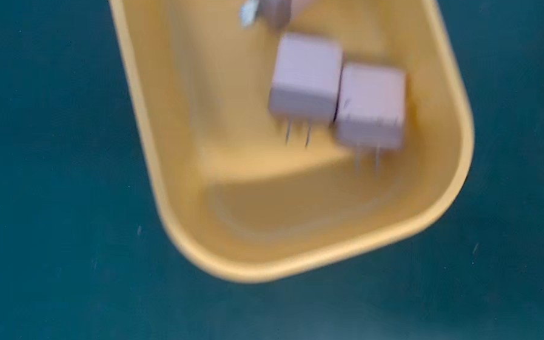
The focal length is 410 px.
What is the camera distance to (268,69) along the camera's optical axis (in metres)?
0.271

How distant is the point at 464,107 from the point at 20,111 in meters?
0.276

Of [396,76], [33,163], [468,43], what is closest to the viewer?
[396,76]

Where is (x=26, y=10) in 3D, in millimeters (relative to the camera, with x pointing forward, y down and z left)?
(292, -103, 165)

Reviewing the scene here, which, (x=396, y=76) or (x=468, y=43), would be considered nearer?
(x=396, y=76)

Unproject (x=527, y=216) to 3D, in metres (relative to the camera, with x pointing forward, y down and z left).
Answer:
(0.252, 0.028, -0.168)

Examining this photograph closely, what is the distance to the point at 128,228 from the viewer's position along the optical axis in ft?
0.902

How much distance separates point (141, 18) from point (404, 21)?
6.00 inches

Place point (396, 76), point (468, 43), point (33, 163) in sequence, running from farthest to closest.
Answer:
point (33, 163) > point (468, 43) > point (396, 76)

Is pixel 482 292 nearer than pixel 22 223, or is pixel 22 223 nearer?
pixel 482 292

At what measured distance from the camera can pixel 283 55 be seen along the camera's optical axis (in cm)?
24.5

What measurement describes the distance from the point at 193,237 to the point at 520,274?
0.204 m

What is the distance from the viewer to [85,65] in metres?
0.285

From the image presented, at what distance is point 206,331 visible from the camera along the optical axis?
26.6 centimetres

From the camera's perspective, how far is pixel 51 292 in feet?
0.908

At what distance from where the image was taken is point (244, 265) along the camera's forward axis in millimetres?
208

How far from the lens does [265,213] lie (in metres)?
0.265

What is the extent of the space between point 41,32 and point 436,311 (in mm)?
313

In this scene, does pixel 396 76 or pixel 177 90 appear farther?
pixel 177 90

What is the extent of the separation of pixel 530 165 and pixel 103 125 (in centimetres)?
28.4

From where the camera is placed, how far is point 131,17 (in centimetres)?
22.2

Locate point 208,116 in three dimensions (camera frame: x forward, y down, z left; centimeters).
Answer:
(27.2, -3.4, 4.0)
